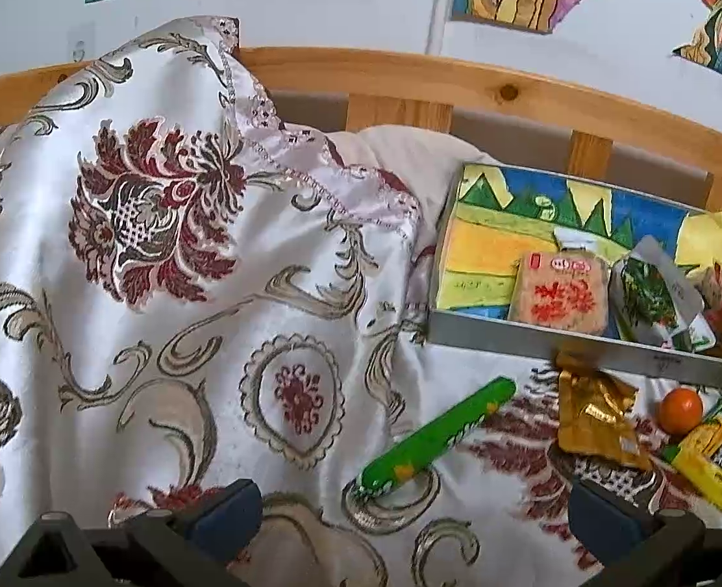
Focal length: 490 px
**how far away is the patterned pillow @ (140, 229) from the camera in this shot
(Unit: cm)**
around 31.8 cm

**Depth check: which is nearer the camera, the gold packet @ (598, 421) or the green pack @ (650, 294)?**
the gold packet

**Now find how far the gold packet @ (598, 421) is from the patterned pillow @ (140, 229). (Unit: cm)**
around 33.4 cm

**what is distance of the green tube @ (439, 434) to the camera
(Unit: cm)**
around 24.8 cm

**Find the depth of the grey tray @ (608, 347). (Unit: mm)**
around 312 mm

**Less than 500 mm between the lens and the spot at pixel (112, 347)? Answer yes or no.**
yes

